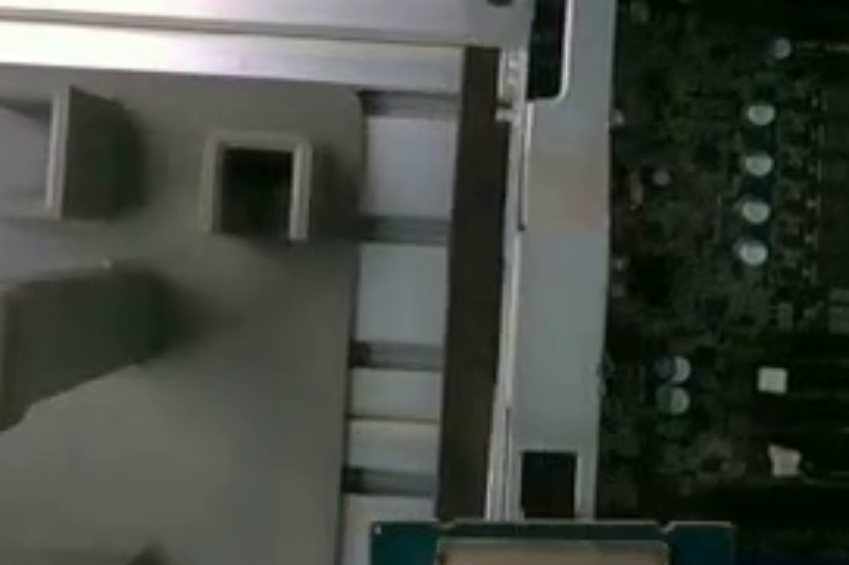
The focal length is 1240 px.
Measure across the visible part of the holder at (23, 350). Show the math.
True size ≈ 2.8 cm
Opposite edges: (17, 283), (29, 410)
Size in the image = √((29 − 17)² + (410 − 283)²) = 128 px
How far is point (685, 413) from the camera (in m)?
0.37
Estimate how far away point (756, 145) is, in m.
0.37
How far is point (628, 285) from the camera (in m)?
0.37
